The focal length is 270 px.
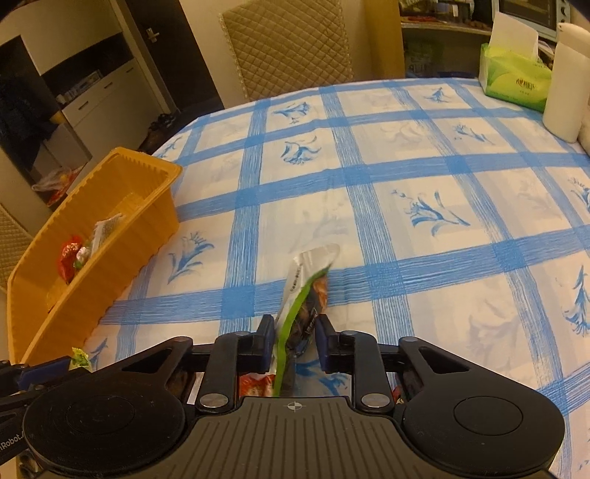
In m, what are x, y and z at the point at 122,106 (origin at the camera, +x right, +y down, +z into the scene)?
(-1.570, -1.352, 1.875)

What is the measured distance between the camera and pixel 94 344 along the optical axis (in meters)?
0.216

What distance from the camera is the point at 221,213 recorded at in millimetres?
273

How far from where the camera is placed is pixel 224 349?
0.083 m

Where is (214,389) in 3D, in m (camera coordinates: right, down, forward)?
(-0.020, 0.034, 0.062)

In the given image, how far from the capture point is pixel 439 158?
25.1 centimetres

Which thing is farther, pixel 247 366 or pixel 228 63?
pixel 228 63

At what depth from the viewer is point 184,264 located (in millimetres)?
246

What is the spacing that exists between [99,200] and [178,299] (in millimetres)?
237

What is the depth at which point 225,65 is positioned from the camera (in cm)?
100.6

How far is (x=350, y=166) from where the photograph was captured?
0.885 feet

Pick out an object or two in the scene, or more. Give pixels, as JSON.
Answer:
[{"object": "green-edged pouch", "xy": [308, 295]}]

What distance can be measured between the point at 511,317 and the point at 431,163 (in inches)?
6.77

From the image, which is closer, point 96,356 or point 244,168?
point 96,356

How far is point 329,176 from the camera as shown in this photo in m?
0.268

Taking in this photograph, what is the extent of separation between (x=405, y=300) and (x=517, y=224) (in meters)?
0.135

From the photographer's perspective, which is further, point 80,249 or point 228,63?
point 228,63

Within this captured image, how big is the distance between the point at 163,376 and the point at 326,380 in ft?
0.396
